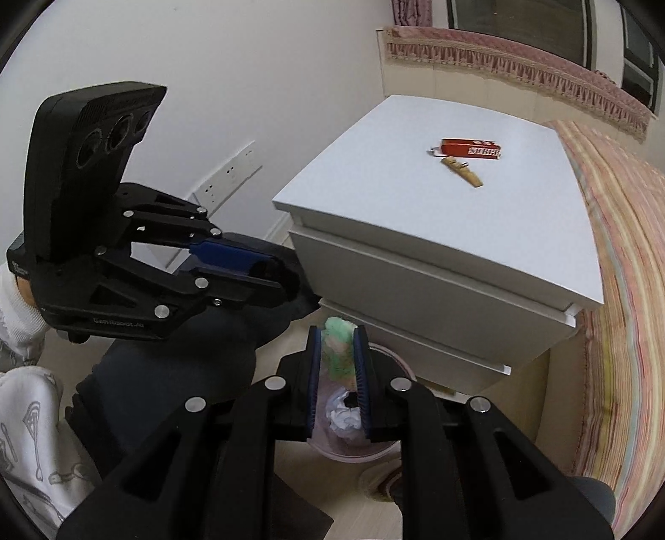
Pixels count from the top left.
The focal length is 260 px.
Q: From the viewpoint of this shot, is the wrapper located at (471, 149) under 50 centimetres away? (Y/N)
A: Y
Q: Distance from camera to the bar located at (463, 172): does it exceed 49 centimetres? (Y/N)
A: N
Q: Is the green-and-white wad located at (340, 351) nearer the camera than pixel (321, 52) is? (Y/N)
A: Y
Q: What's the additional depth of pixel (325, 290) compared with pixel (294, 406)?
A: about 32.3 centimetres
